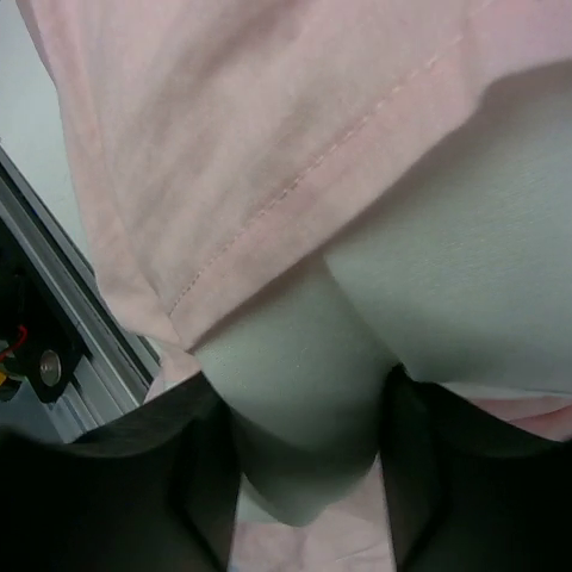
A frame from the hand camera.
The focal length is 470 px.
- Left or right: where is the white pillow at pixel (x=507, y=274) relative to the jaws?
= right
